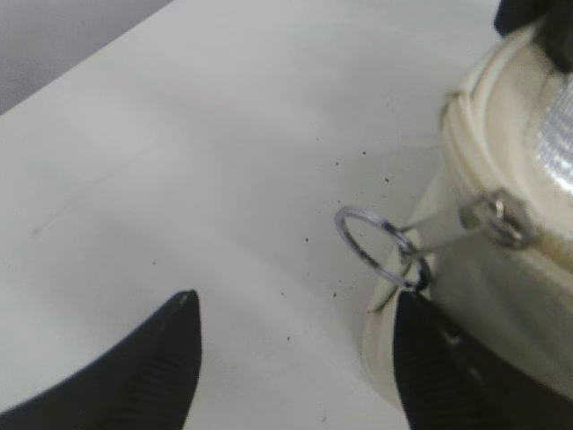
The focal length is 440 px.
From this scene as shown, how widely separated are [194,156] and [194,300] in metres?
0.174

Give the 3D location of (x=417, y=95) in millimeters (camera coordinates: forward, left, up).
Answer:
(297, -89, 80)

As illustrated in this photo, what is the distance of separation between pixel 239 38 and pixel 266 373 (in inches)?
9.71

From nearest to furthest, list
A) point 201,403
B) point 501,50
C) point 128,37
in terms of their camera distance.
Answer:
point 501,50 → point 201,403 → point 128,37

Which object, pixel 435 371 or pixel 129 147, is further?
pixel 129 147

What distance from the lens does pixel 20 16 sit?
0.308 meters

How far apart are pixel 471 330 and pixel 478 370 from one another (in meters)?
0.038

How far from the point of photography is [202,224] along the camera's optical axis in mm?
246

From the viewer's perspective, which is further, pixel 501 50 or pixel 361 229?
pixel 361 229

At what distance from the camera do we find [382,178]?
0.261 meters

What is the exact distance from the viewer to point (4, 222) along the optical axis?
0.247 m

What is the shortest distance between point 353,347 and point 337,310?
1.9 centimetres

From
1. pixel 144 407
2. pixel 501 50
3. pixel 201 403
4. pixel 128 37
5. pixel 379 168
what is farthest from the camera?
pixel 128 37

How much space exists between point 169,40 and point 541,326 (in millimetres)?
322

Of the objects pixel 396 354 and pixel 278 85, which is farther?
pixel 278 85

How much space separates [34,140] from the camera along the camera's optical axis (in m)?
0.282

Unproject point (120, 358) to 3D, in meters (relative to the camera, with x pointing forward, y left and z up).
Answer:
(0.084, 0.031, -0.027)

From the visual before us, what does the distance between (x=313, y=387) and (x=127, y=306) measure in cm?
9.8

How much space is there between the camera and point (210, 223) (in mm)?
247

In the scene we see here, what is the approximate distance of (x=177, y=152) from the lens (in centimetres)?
27.5

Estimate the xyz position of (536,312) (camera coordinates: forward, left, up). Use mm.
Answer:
(93, -52, -20)

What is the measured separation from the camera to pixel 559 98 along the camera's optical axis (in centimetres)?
10.8

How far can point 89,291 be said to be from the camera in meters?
0.225
